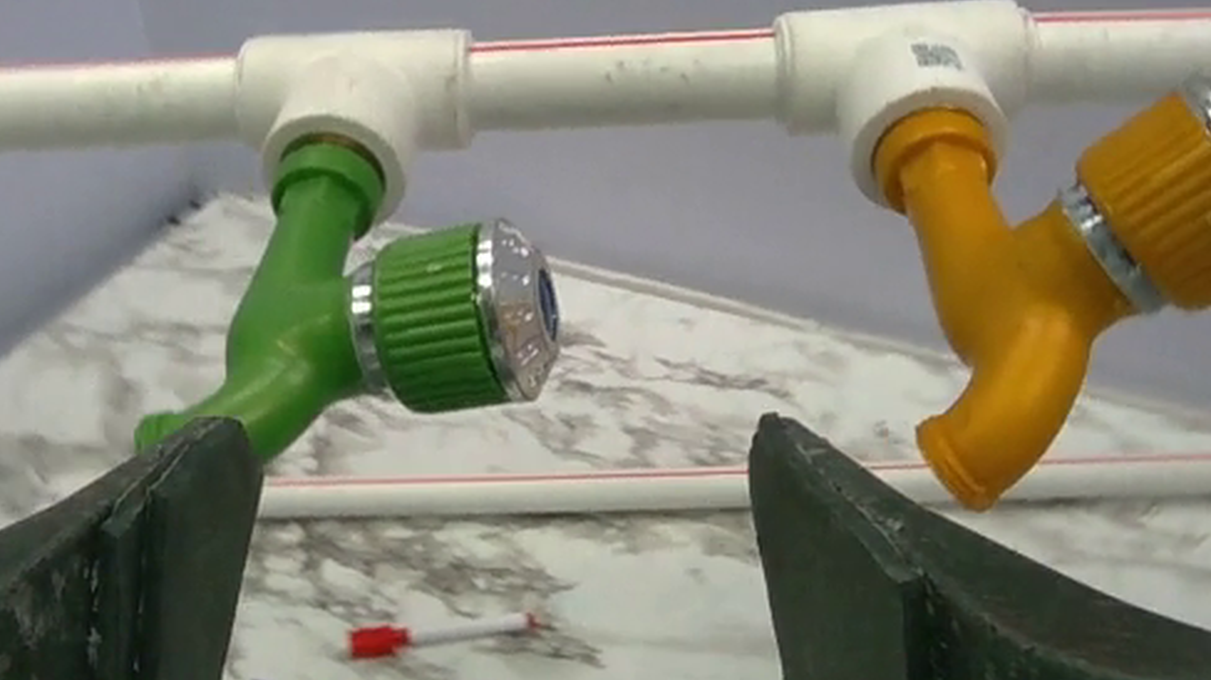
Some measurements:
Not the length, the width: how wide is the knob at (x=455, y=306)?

4.0 cm

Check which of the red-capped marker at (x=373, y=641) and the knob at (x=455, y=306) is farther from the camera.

the red-capped marker

